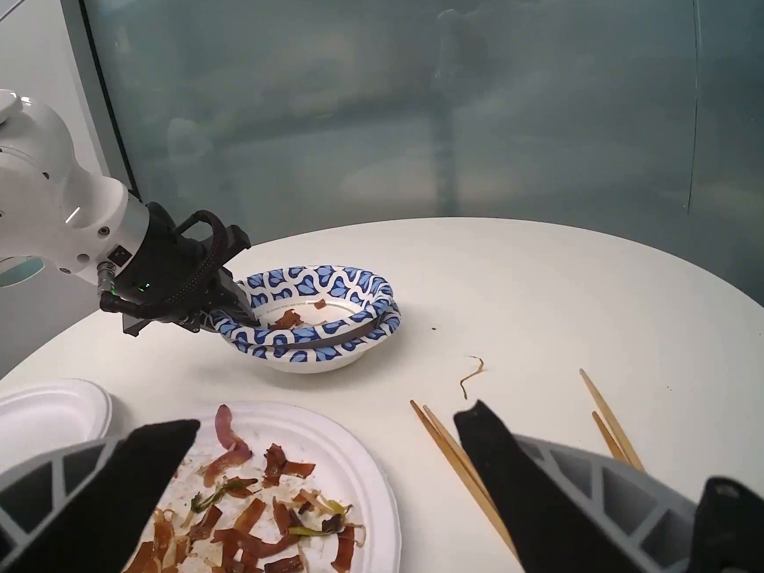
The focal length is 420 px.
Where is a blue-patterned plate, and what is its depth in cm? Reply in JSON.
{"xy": [316, 349], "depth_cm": 36.3}
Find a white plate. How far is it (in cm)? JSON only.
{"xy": [52, 415], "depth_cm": 42.2}
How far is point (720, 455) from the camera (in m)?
0.237
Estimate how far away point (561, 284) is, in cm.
48.1
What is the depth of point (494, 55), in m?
0.686
